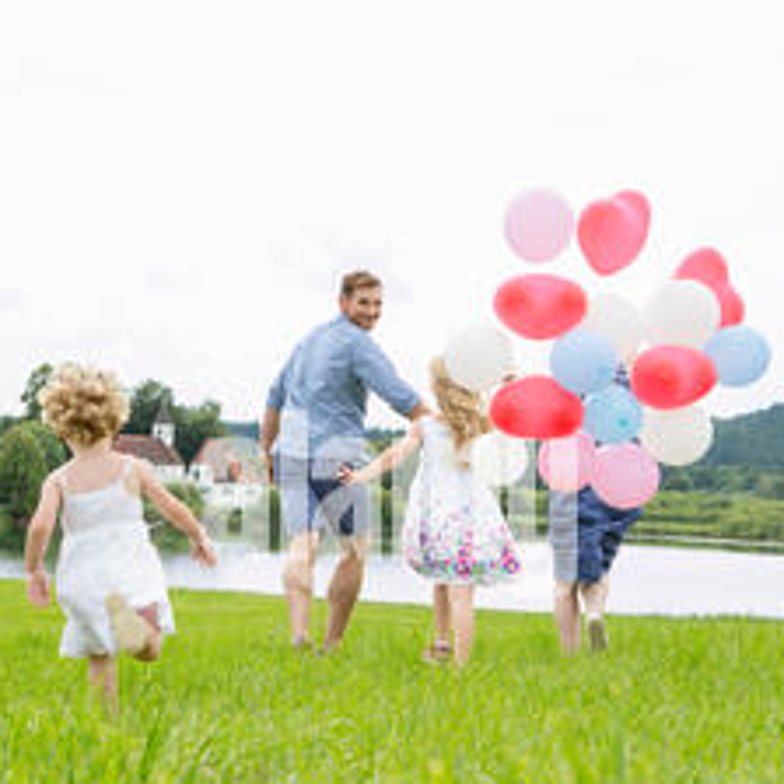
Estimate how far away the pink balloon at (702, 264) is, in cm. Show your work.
Edges: (674, 272), (729, 272)
Actual span ≈ 30.8 cm
Span in the image = 729 − 674 = 55 px
Focal length ≈ 1040 px
Depth = focal length × actual span ÷ span in the image = 1040 × 30.8 ÷ 55 = 582.4 cm
